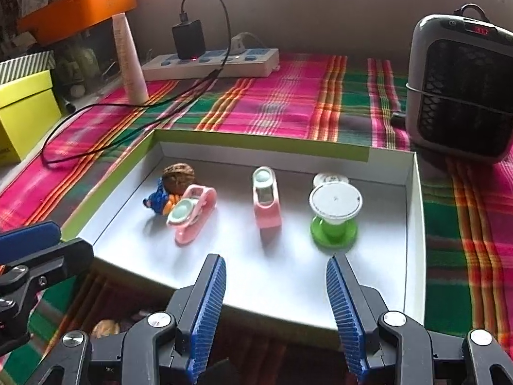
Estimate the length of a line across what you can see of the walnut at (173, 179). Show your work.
True size ≈ 2.7 cm
Opposite edges: (162, 179), (194, 179)
Size in pixels = 194 − 162 = 32 px
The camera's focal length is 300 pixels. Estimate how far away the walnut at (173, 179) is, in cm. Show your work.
Depth = focal length × true size / size in pixels = 300 × 2.7 / 32 = 25.3 cm
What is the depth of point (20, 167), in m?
0.337
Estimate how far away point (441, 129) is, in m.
0.240
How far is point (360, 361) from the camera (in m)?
0.068
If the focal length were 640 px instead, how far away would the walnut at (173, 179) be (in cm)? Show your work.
Depth = focal length × true size / size in pixels = 640 × 2.7 / 32 = 54.0 cm
